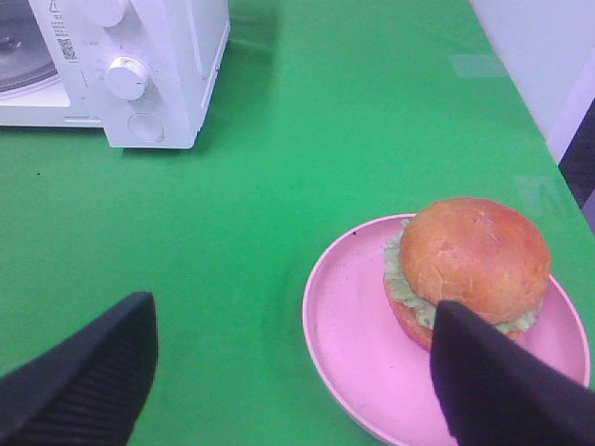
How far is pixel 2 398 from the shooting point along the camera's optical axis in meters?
0.071

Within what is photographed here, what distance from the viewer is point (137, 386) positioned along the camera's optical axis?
0.352 feet

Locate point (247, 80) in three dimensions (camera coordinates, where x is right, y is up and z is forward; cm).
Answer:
(-6.7, 18.9, 62.6)

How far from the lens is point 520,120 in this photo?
1.823 ft

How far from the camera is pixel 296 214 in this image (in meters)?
0.465

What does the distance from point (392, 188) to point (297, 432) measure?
25.4cm

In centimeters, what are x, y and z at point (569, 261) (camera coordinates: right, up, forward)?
(23.7, -3.4, 42.0)

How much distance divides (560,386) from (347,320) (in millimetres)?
303

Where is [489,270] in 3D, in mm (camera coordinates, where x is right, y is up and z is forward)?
(113, -28, 282)

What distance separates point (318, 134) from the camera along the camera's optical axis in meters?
0.548

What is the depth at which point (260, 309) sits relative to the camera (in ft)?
1.298

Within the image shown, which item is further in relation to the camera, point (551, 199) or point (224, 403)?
point (551, 199)

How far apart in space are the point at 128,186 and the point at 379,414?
330 mm

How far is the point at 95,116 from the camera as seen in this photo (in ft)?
1.590

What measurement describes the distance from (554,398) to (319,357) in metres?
0.284

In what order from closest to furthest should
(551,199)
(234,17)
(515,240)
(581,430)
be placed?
(581,430) < (515,240) < (551,199) < (234,17)

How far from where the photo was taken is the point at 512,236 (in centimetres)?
28.6

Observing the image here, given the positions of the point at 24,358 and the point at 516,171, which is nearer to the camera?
the point at 24,358

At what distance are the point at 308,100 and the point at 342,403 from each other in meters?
0.386

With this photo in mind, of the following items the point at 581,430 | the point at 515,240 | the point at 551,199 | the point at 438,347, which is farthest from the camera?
the point at 551,199

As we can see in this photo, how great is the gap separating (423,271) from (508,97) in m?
0.375

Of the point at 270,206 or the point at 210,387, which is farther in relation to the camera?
the point at 270,206

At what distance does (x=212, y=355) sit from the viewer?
1.216ft
